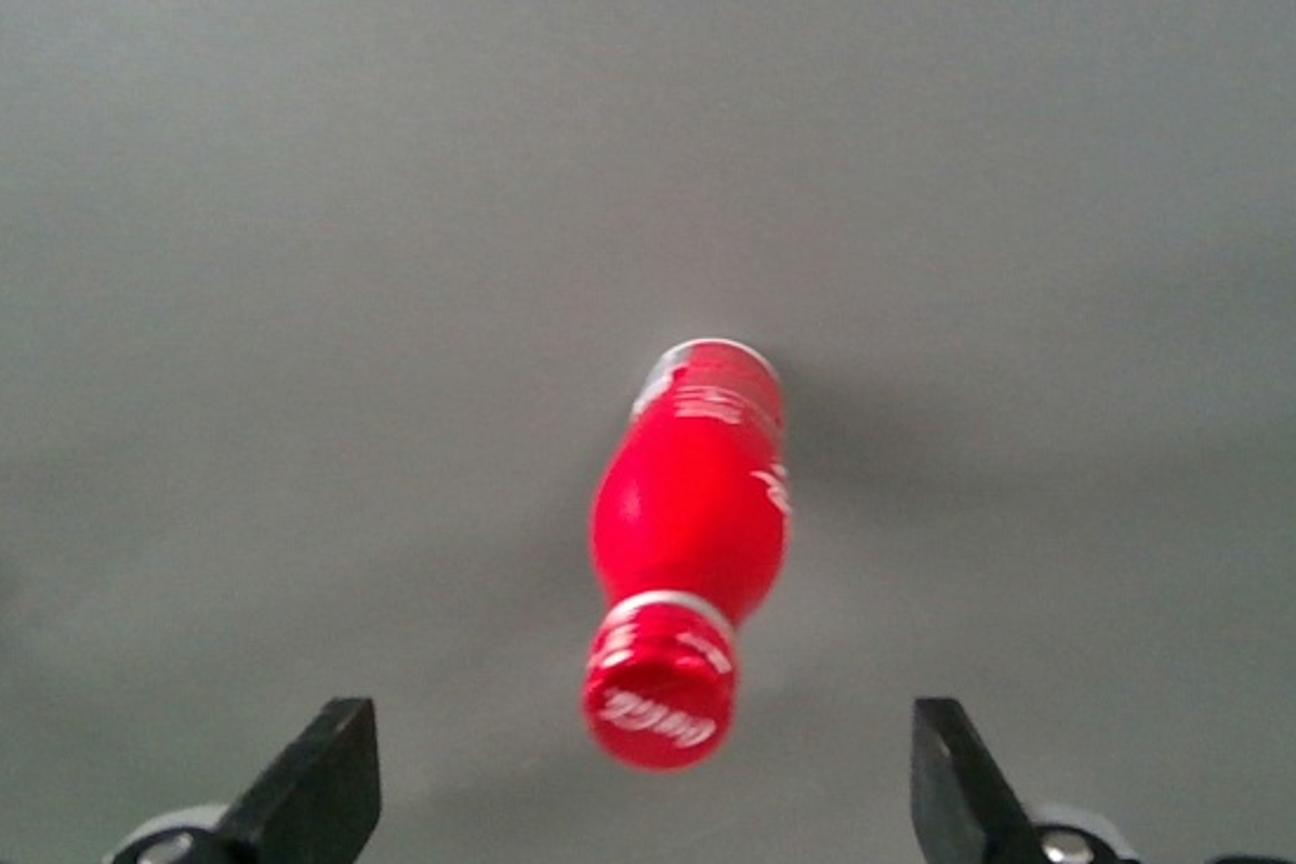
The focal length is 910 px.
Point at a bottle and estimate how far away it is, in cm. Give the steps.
Location: (689, 509)
Edges: (592, 549), (783, 559)
Size in the image = √((783 - 592)² + (559 - 549)²) = 191 px
Physical size ≈ 4.4 cm
Depth = focal length · physical size / size in the image = 910 · 4.4 / 191 = 21.0 cm
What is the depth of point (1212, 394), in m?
0.326
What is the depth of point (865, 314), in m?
0.324
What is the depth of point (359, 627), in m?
0.371
